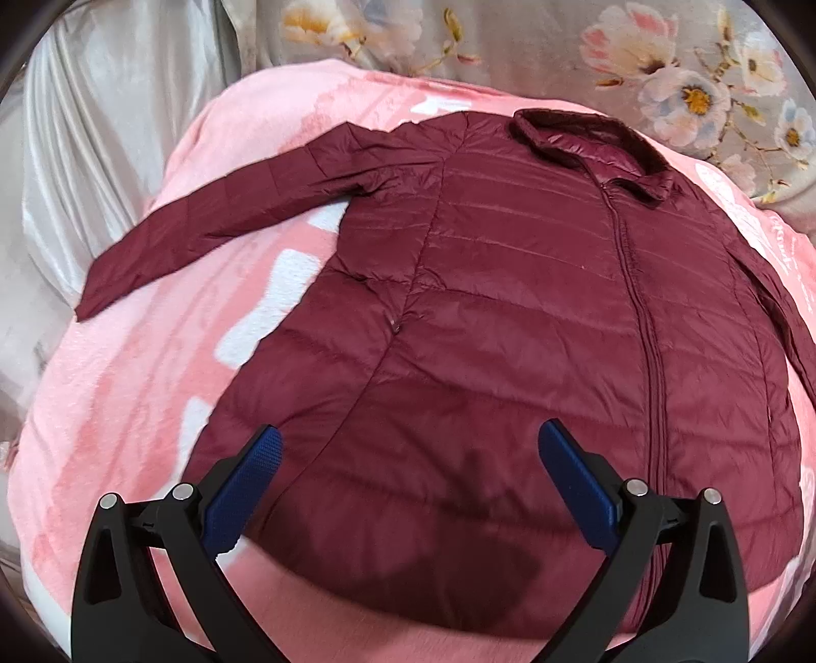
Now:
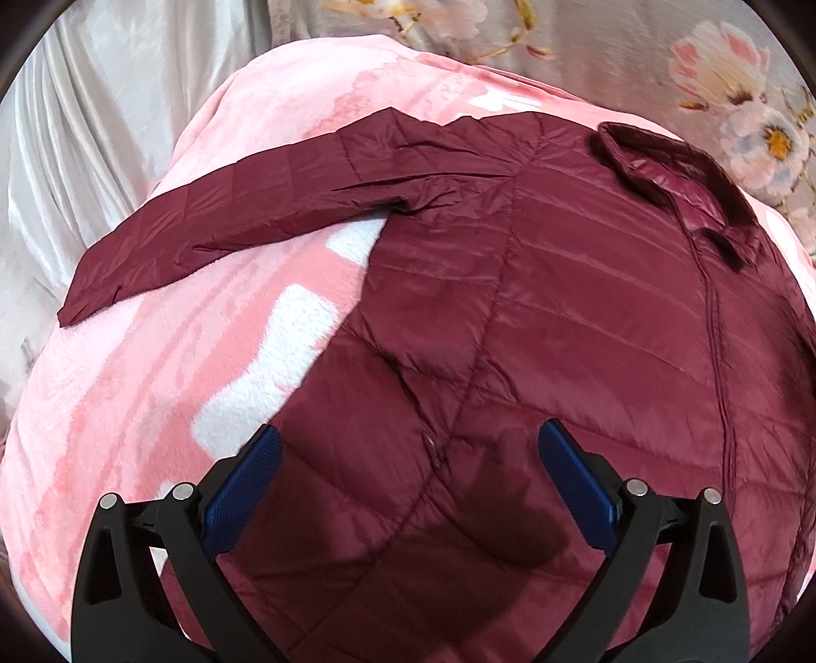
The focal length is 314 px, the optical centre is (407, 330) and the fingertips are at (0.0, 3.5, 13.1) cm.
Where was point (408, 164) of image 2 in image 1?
[362, 162]
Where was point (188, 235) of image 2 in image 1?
[197, 230]
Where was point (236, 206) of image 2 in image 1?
[233, 205]
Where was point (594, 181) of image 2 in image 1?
[511, 157]
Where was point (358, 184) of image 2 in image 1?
[327, 179]
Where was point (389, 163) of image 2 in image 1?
[349, 164]
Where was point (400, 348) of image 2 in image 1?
[365, 269]
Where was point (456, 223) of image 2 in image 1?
[400, 197]
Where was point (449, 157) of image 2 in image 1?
[393, 154]
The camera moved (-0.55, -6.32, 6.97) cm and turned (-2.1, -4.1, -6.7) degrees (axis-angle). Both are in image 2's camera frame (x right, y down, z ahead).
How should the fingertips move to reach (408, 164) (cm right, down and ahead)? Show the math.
In image 1: (362, 162)
Lens distortion: too large to triangulate
Estimated depth ≈ 24.4 cm
Right of the camera ≈ 0.0 cm
Down from the camera ≈ -14.3 cm
From the fingertips = (right, down, depth) - fingertips = (0.0, -14.3, 24.4) - (0.0, 3.5, 13.1) = (0.0, -17.8, 11.3) cm
Is that point where the fingertips would close? no
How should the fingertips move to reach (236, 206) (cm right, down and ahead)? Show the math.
In image 1: (233, 205)
Lens distortion: too large to triangulate
Estimated depth ≈ 23.4 cm
Right of the camera ≈ -15.2 cm
Down from the camera ≈ -11.0 cm
From the fingertips = (right, down, depth) - fingertips = (-15.2, -11.0, 23.4) - (0.0, 3.5, 13.1) = (-15.2, -14.5, 10.3) cm
Is that point where the fingertips would close? no
